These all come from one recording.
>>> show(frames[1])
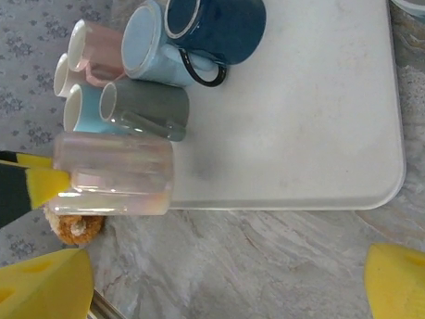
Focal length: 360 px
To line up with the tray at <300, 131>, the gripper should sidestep right.
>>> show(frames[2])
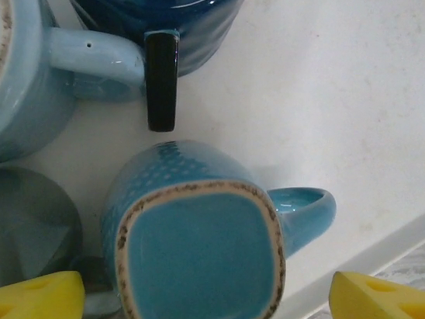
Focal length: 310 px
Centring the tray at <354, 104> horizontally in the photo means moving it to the left.
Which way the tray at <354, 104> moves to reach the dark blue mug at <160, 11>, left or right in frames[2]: left.
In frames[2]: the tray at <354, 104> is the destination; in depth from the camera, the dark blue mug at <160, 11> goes farther
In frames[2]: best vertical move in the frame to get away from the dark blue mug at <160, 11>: down
